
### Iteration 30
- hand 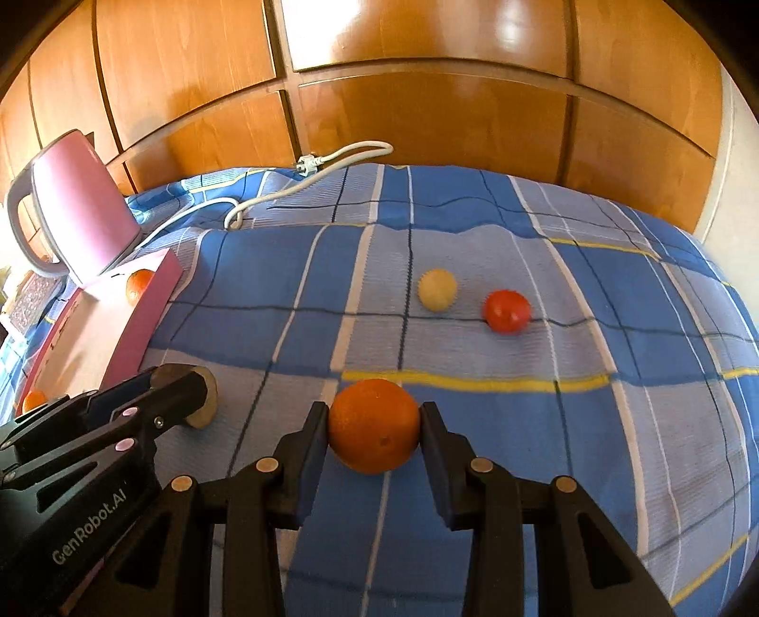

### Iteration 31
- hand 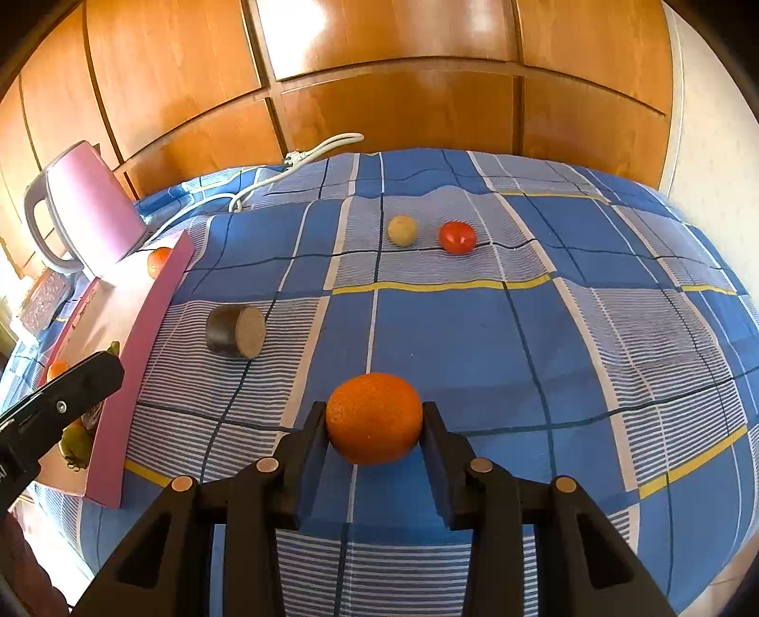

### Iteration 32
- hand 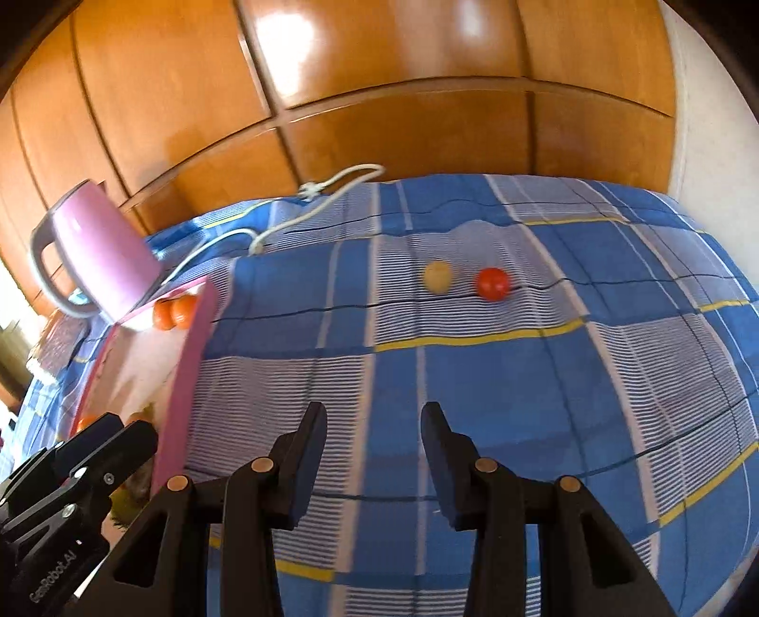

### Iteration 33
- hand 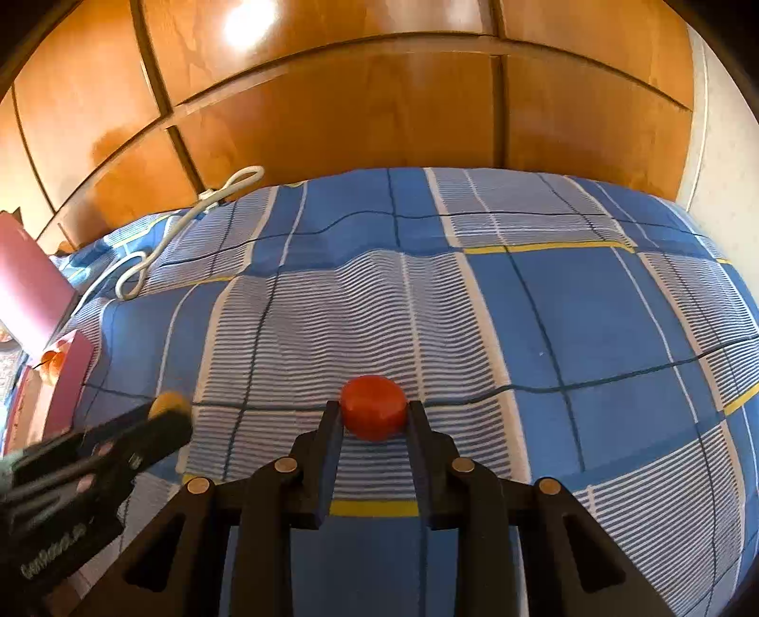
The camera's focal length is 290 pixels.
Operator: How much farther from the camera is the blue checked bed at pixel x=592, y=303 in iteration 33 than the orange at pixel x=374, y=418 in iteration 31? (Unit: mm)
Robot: 46
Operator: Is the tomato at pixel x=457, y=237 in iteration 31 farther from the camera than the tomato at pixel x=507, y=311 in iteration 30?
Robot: Yes
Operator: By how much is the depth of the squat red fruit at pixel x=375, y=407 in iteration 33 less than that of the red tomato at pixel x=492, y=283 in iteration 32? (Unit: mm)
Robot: 102
